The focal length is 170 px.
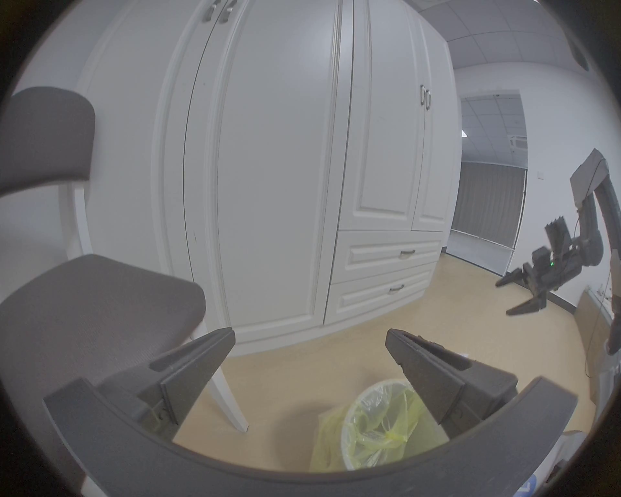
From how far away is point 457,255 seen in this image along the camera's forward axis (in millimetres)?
2049

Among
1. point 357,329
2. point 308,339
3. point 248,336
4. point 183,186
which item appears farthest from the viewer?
point 357,329

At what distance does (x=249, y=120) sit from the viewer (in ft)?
0.990

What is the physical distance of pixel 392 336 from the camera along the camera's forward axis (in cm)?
8.3

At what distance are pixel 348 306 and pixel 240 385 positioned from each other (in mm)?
475

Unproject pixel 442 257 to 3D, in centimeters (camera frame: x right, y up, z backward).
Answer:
(179.4, -10.6, -190.5)

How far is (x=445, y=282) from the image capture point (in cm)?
119.4

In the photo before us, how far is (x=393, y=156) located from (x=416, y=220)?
30.6cm

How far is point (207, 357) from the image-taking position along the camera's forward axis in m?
0.064

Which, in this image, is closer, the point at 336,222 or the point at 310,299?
the point at 336,222

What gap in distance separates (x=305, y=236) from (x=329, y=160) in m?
0.214

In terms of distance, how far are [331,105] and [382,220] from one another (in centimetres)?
39.7

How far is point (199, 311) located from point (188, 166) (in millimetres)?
312

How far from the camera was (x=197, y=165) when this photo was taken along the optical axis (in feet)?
0.952

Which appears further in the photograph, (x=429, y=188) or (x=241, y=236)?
(x=429, y=188)

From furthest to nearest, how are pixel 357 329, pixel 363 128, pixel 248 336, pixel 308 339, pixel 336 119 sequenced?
pixel 357 329
pixel 308 339
pixel 248 336
pixel 363 128
pixel 336 119

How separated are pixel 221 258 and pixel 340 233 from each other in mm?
335

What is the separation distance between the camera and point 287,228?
16.81 inches

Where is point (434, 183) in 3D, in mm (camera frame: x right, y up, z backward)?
(583, 307, -646)

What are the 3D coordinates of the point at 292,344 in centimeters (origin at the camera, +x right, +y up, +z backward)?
(-6.8, -36.6, -59.3)

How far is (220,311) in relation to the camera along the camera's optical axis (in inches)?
16.49

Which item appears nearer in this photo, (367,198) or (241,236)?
(241,236)

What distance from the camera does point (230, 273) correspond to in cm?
40.1
